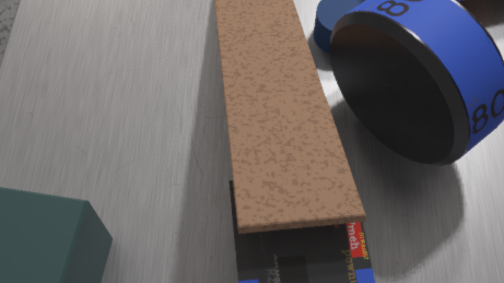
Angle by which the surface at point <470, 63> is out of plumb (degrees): 58°
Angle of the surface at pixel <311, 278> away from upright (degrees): 90°
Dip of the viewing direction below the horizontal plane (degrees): 63°
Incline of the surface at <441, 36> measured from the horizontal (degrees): 10°
